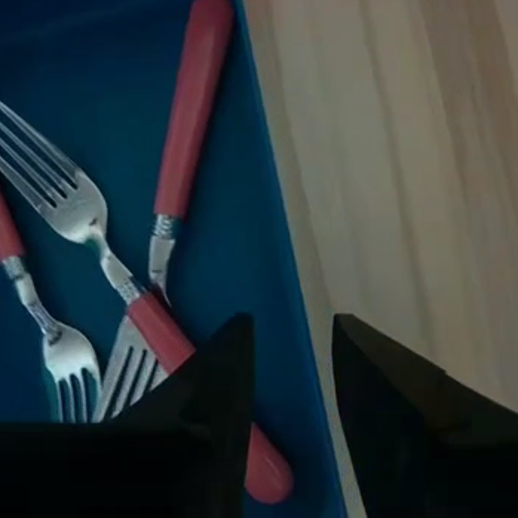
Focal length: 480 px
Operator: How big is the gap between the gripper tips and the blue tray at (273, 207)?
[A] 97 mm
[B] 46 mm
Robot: A
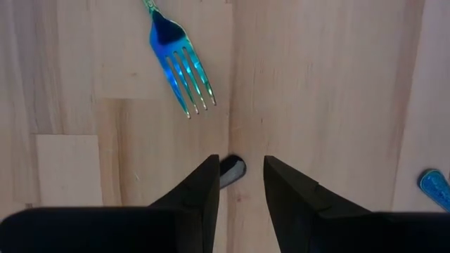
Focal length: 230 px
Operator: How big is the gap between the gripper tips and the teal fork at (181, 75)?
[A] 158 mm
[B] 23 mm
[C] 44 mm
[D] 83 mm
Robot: D
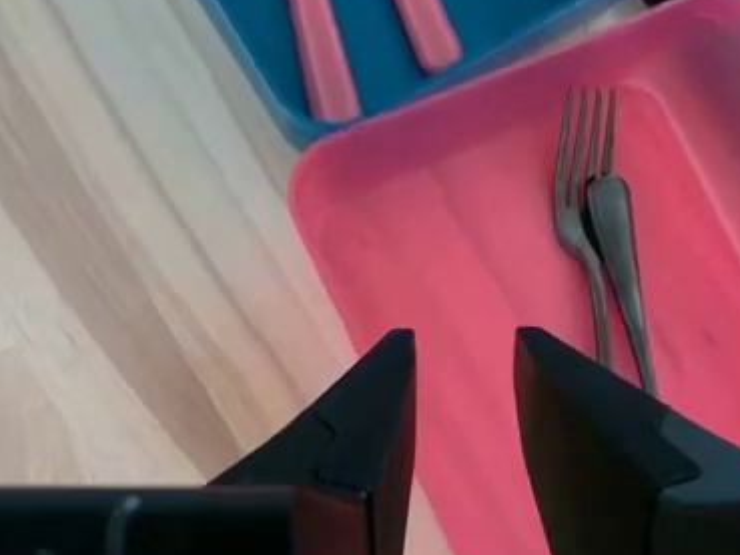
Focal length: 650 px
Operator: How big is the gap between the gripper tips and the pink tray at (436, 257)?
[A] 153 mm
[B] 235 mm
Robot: A
